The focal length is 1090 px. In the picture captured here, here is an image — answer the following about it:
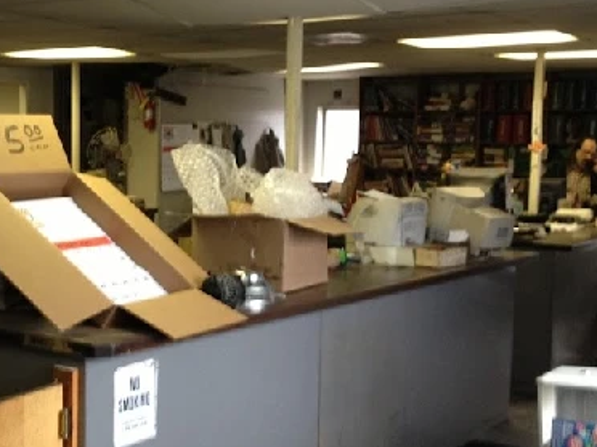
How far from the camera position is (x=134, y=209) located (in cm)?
396

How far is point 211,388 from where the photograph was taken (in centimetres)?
359

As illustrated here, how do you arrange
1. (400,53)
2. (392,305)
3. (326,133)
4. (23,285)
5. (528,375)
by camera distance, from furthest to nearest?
(326,133) → (400,53) → (528,375) → (392,305) → (23,285)

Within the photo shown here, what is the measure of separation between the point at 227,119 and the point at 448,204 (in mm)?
6174

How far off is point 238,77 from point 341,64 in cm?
183

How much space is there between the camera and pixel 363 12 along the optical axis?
5.65 m

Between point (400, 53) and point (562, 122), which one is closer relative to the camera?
point (400, 53)

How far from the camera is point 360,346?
4452 mm

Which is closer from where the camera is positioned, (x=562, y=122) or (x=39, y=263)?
(x=39, y=263)

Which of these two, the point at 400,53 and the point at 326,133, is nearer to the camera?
the point at 400,53

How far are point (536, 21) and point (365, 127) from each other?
19.3ft

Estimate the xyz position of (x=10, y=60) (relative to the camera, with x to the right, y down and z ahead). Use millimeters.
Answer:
(-2585, -1474, 9645)

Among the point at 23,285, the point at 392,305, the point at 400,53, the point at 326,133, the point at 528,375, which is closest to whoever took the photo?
the point at 23,285

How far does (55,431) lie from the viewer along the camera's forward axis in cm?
304

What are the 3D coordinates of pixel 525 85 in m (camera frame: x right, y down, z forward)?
(2.25, -1.37, 11.18)

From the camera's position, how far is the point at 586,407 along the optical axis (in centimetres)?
345

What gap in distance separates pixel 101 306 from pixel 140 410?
0.34m

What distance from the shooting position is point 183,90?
429 inches

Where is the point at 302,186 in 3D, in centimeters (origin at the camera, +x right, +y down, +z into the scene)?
(1, -15, 433)

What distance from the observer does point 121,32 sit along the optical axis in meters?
6.97

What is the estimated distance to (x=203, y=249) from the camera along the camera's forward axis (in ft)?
14.2

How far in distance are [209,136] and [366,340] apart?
693 cm

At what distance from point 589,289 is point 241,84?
5645mm
